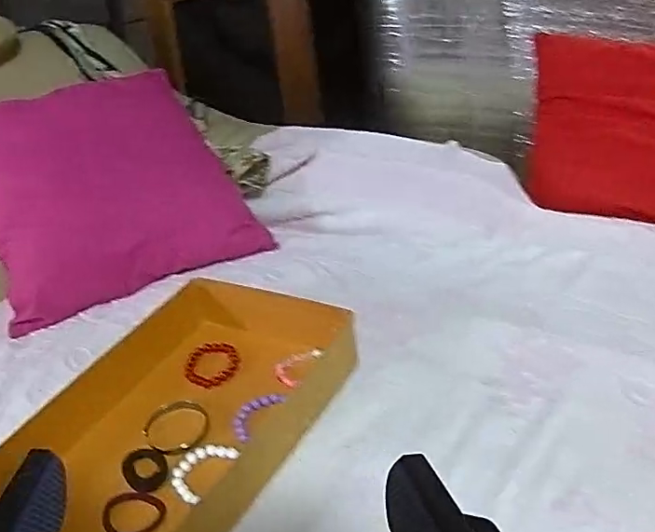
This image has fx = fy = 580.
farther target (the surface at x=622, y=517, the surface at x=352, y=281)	the surface at x=352, y=281
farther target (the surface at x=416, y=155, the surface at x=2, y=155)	the surface at x=416, y=155
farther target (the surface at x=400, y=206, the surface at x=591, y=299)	the surface at x=400, y=206
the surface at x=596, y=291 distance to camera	25.8 in
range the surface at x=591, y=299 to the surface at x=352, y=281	11.8 in
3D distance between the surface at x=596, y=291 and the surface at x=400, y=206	13.2 in
